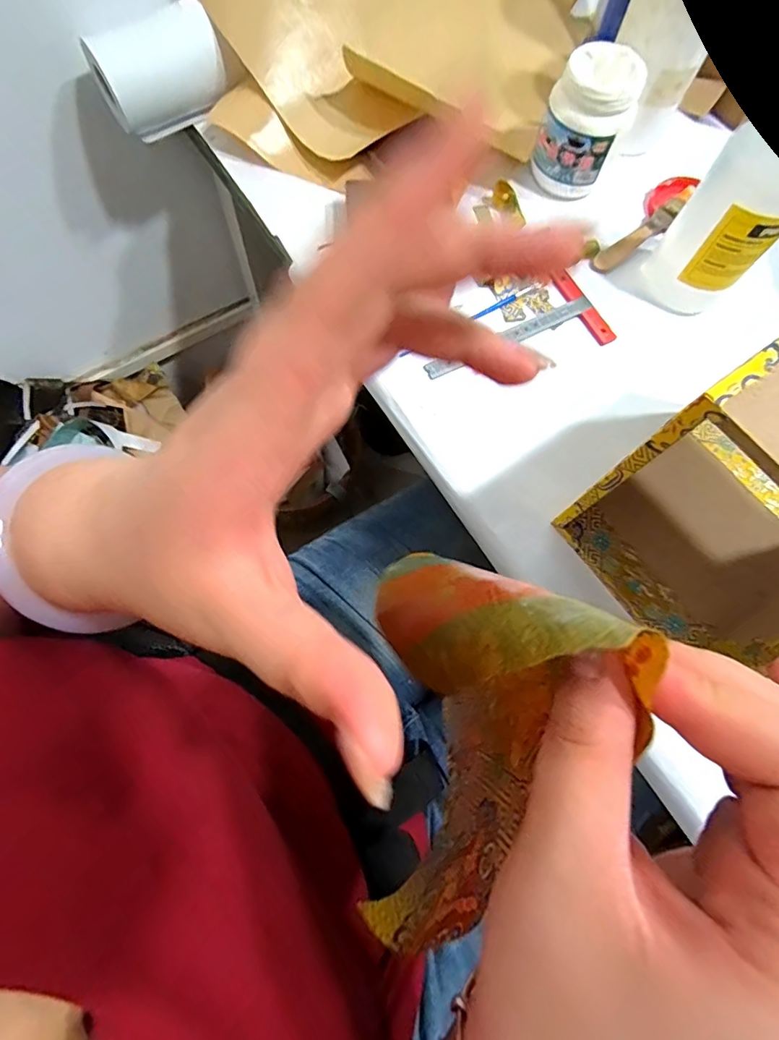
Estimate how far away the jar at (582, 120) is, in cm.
44.5
